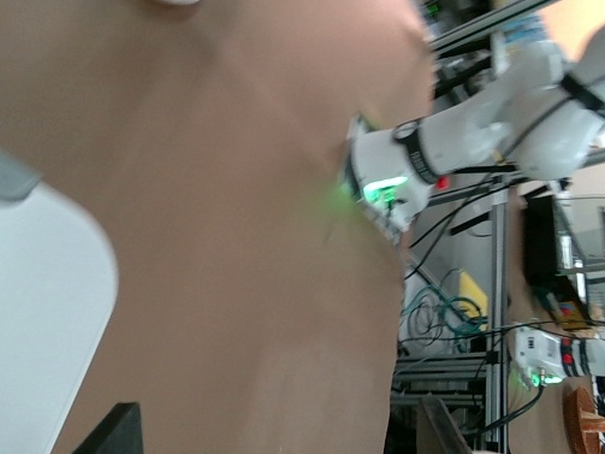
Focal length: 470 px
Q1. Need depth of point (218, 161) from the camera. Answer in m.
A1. 0.654

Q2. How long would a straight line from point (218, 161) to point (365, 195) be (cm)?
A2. 36.1

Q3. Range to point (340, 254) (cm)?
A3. 83.5

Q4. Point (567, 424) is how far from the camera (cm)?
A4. 172.0

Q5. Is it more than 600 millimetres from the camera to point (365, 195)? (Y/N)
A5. Y

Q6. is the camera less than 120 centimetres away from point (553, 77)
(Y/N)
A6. Y

